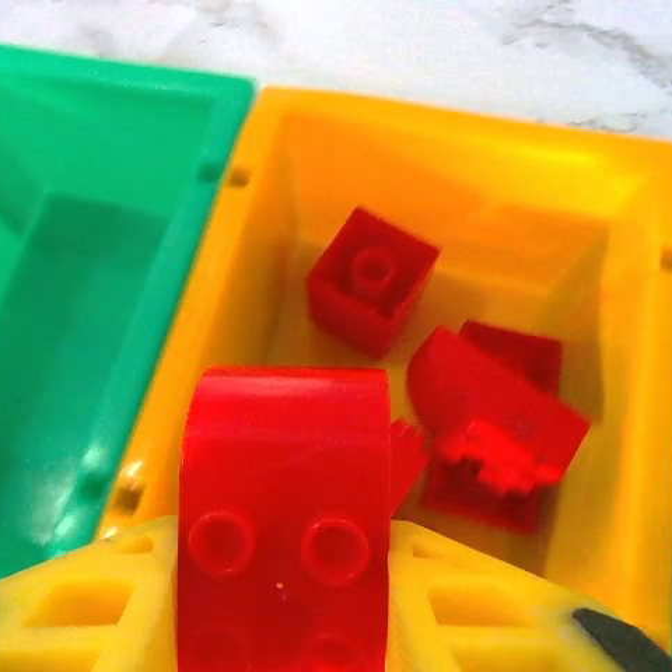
Question: For someone standing behind the camera and looking the same way, is the green container near (21, 199) to their right or left?
Answer: left

Question: Does the part of the orange-yellow container near (560, 227) fall inside the left half of the frame?
Answer: no

